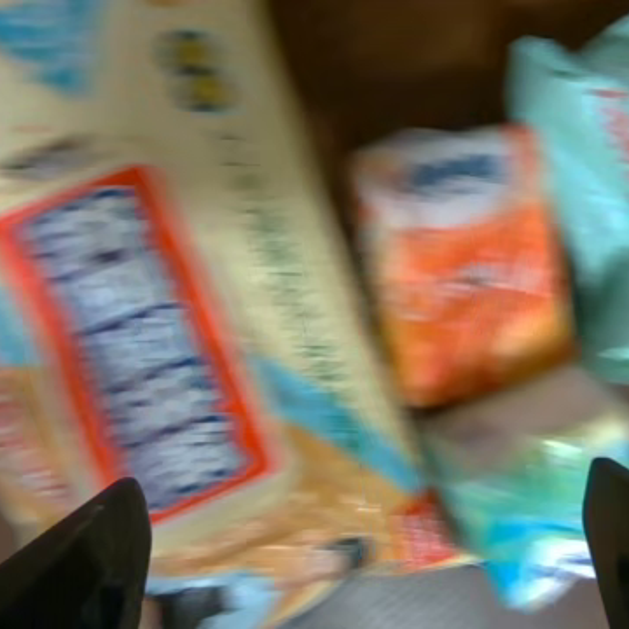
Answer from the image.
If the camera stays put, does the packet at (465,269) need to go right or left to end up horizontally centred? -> left
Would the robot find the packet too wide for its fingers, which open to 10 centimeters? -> no
